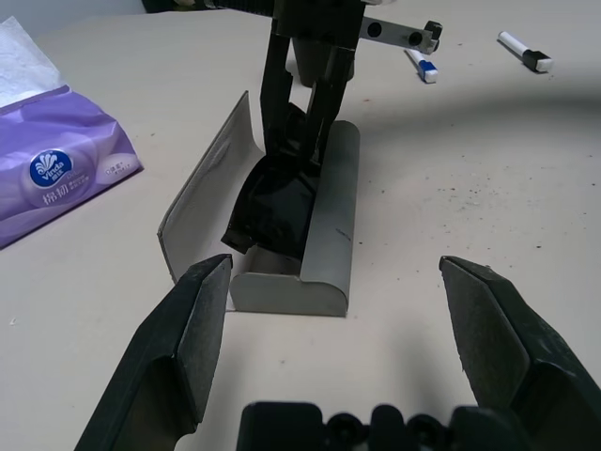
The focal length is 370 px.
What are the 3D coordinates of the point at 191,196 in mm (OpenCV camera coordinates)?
(-55, -15, 184)

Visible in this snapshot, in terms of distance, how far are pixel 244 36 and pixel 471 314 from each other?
2.111 feet

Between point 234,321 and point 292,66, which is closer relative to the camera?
point 234,321

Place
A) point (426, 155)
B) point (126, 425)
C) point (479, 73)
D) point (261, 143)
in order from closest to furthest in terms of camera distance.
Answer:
point (126, 425)
point (426, 155)
point (261, 143)
point (479, 73)

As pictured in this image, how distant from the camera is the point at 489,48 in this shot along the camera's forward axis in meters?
0.420

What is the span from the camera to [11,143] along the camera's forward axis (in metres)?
0.250

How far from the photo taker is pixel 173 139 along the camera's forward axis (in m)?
0.355

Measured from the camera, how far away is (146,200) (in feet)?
0.923

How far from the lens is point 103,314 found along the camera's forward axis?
0.203 metres

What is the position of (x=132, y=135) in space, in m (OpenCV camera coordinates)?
(-0.172, -0.094, 0.375)

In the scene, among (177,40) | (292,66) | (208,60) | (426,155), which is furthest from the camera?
(177,40)

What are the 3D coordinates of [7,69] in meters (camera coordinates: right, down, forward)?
(-0.213, -0.115, 0.263)

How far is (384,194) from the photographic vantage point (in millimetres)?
246

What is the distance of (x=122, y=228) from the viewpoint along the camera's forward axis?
10.17 inches

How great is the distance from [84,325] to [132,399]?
16.0 centimetres

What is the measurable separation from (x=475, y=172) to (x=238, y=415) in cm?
21.0

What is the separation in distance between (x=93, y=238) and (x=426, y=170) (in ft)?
0.784

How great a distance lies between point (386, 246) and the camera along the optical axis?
0.211 meters

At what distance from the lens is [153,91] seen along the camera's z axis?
0.472 m

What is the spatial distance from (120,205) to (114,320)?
11.3 cm

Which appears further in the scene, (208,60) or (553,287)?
(208,60)

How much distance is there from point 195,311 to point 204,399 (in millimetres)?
23
